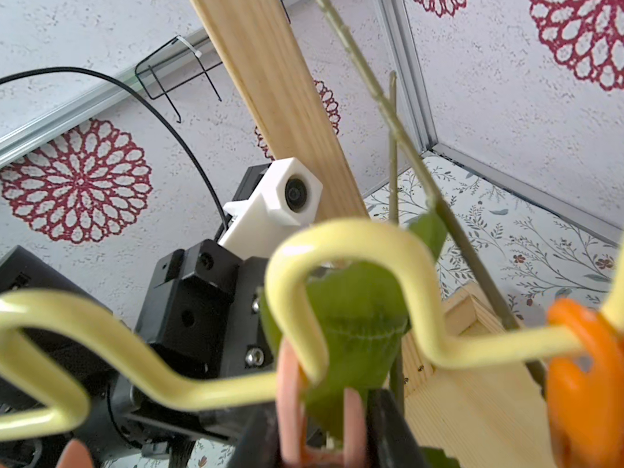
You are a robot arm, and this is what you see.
Operator: Say how far the tool tip is from the pink clothespin at pixel (x=313, y=465). Answer in m.
Robot: 0.017 meters
